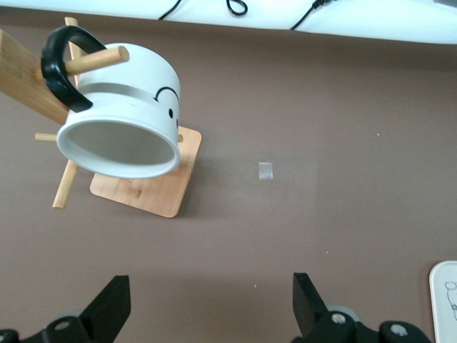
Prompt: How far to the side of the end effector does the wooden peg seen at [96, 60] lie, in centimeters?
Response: left by 7.3

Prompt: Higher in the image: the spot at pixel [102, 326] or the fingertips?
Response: the fingertips

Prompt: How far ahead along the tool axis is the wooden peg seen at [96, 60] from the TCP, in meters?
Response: 0.018

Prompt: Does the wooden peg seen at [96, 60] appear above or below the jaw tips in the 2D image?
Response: above

